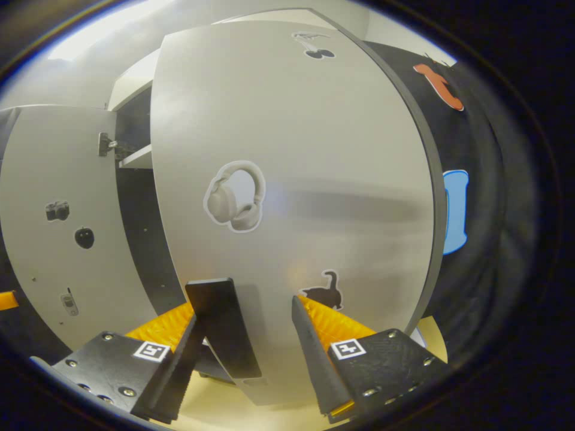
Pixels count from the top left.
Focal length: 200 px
What's the distance to the spot at pixel (309, 174) from the camera position? Round it.
15cm
If I'm looking through this camera, how far away is the spot at pixel (97, 285)? Round it.
20cm
Who's farther from the camera here, the spot at pixel (139, 308) or the spot at pixel (94, 297)?
the spot at pixel (139, 308)
distance camera the spot at pixel (144, 343)
Round it.
5cm
distance camera the spot at pixel (327, 188)
Round it.
15cm
What distance separates the spot at pixel (145, 97) from the camera? Round it.
26cm
How far from the spot at pixel (144, 343) is the spot at pixel (309, 174)? Round it.
16cm
Kindly provide the distance between the spot at pixel (139, 308) and the spot at pixel (327, 188). Round it.
46cm
